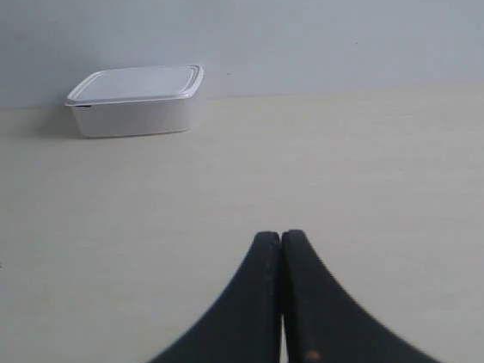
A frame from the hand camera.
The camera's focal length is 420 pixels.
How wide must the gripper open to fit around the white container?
approximately 18.0 cm

